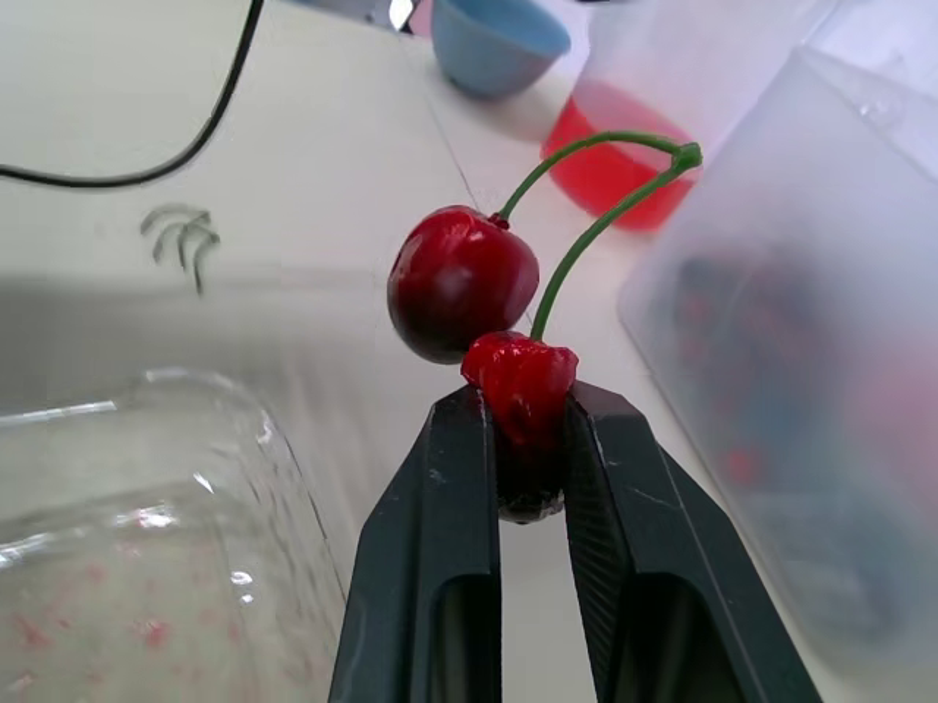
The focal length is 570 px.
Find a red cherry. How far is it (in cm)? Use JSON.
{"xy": [463, 277], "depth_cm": 9.8}
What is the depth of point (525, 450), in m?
0.085
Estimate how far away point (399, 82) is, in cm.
59.5
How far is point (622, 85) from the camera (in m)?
0.514
